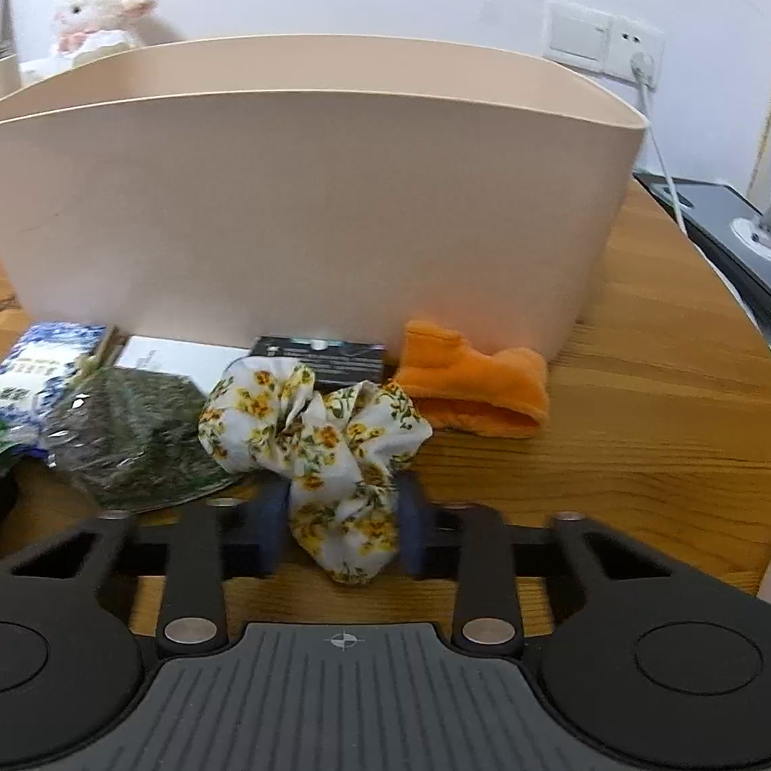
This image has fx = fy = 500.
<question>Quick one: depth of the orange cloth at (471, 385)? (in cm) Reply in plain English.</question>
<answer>That's 17.9 centimeters.</answer>
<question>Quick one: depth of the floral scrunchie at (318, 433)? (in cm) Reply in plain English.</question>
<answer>That's 13.3 centimeters.</answer>
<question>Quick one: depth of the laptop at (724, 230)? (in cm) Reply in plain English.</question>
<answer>That's 46.3 centimeters.</answer>
